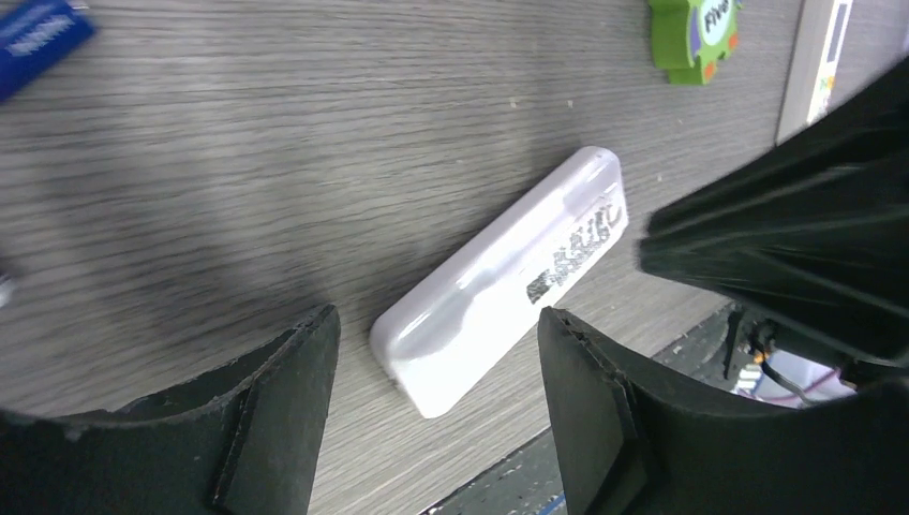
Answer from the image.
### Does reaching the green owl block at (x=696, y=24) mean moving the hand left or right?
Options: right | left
right

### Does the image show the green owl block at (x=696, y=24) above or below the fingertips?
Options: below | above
above

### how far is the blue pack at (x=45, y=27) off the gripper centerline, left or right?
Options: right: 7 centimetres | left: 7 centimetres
left: 7 centimetres

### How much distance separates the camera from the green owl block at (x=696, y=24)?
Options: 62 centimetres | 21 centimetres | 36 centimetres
21 centimetres

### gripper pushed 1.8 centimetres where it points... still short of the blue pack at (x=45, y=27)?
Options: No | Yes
No

